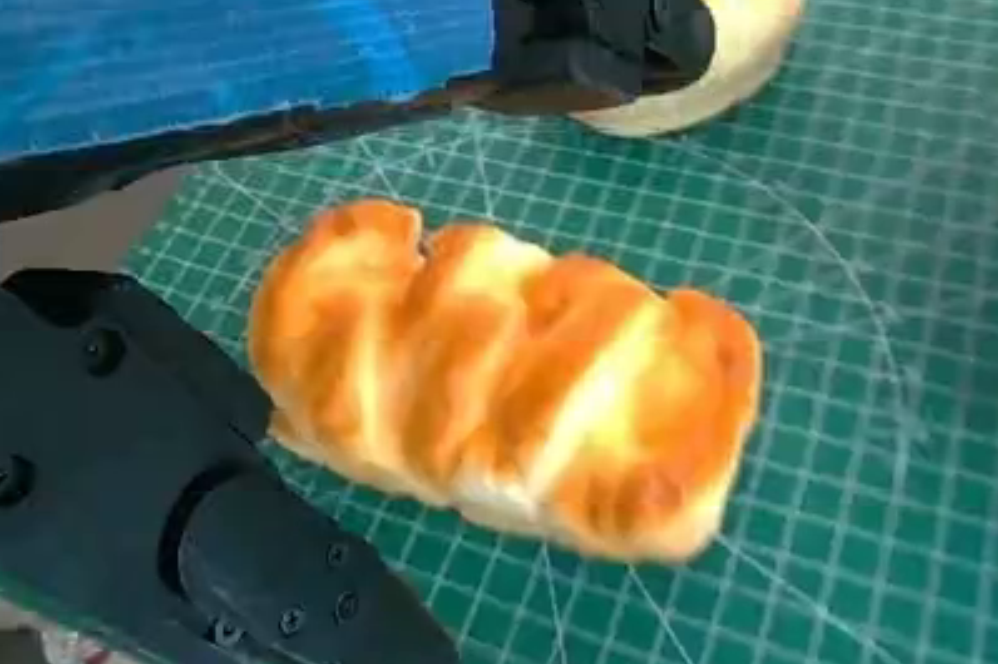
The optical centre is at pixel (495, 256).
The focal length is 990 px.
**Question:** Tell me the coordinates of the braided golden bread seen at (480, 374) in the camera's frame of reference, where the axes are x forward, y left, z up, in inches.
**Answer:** (7.7, 0.1, -0.9)

